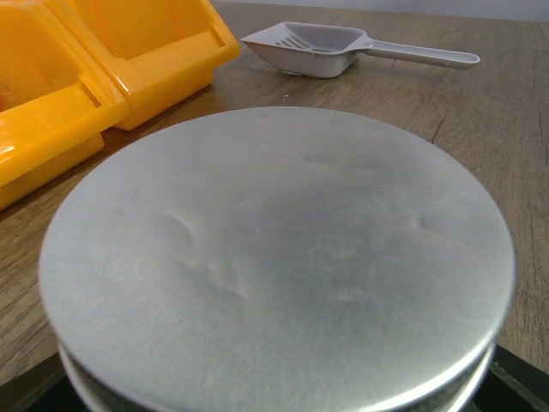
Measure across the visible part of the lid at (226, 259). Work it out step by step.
Actual size: about 7.2 cm
Edge pixels: (39, 259), (514, 259)
Apparent size = 514 - 39 = 475 px
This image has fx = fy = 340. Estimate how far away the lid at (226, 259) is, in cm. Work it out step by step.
Depth = focal length * actual size / apparent size = 340 * 7.2 / 475 = 5.2 cm
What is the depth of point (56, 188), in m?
0.184
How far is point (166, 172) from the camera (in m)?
0.069
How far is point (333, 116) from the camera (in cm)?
8.6
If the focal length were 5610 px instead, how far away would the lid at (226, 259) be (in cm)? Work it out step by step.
Depth = focal length * actual size / apparent size = 5610 * 7.2 / 475 = 85.0 cm
